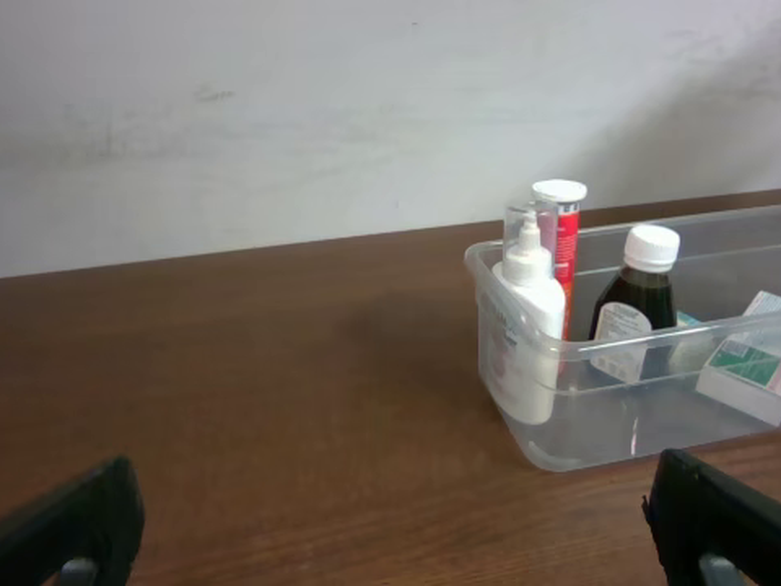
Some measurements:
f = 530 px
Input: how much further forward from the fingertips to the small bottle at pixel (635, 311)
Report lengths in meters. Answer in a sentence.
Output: Along the gripper's pointing direction, the small bottle at pixel (635, 311) lies ahead of the fingertips by 0.225 m.
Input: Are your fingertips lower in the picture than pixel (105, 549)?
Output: No.
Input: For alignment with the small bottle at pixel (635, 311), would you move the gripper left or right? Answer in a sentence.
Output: Aligning the TCP with the small bottle at pixel (635, 311) requires a shift to the right.
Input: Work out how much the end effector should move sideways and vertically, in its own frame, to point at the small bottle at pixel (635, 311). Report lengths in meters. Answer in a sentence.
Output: The sideways and vertical offset from the gripper's axis to the small bottle at pixel (635, 311) is 0.149 m right and 0.085 m down.
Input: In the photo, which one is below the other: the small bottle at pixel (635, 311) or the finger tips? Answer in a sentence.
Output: In the photo, the finger tips are below the small bottle at pixel (635, 311).
